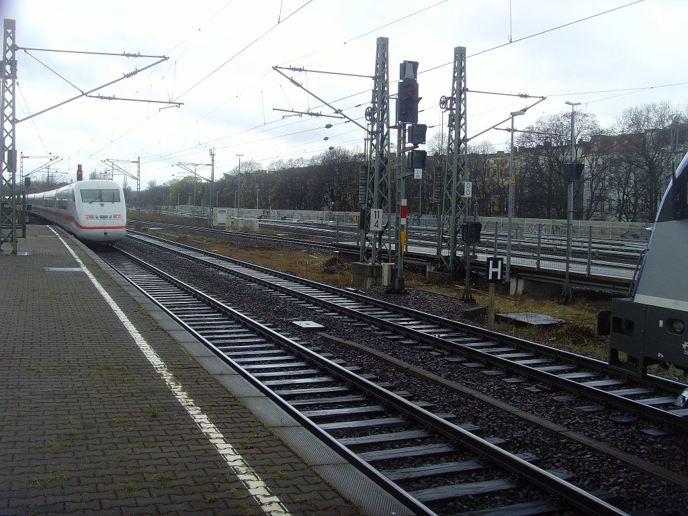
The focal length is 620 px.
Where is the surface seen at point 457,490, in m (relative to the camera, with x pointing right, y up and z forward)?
(0.86, -1.76, 4.69)

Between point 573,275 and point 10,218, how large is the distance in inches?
793

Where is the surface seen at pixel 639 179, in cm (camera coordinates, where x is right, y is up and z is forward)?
(2080, 556, 4369)

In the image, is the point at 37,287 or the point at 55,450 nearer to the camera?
the point at 55,450

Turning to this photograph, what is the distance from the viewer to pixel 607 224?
34719mm

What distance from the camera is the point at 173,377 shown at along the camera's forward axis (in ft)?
23.5

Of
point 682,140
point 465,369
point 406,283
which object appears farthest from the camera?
point 682,140

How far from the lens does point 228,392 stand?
671 cm

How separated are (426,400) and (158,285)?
12.1m

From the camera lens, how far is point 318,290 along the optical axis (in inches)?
665

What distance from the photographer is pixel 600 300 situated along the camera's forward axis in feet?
58.0

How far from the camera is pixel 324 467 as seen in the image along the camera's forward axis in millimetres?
4730

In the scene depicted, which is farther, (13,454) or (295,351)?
(295,351)

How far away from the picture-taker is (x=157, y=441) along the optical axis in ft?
16.5

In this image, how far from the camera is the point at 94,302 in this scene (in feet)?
41.7

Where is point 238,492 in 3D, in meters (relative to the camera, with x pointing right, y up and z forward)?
(-0.70, -1.57, 4.16)

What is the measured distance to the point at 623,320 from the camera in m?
6.06

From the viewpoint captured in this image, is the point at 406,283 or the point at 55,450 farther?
the point at 406,283

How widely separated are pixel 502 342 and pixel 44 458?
7388 mm

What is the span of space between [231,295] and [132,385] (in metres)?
8.92

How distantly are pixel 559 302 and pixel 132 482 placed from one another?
1498 centimetres

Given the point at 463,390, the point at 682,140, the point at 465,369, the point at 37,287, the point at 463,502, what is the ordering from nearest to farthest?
the point at 463,502
the point at 463,390
the point at 465,369
the point at 37,287
the point at 682,140

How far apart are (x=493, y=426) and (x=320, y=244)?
26.5 m
